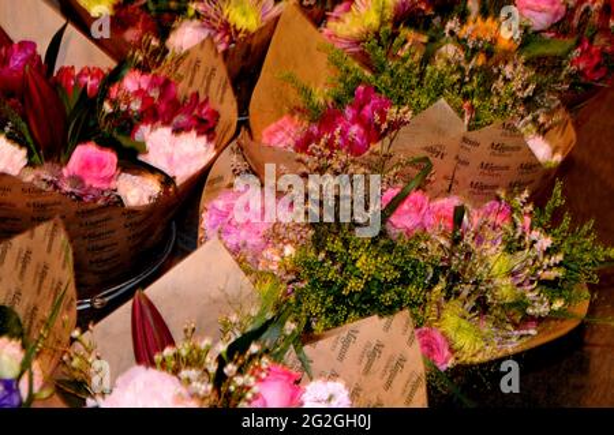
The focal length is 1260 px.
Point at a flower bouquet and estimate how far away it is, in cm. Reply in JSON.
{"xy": [232, 352], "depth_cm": 103.1}
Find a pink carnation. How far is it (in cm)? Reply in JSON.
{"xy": [148, 390], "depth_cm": 96.1}
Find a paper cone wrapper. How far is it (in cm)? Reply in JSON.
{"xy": [330, 353], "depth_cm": 106.9}
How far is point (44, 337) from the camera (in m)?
1.027
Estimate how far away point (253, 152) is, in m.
1.188
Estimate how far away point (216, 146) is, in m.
1.270
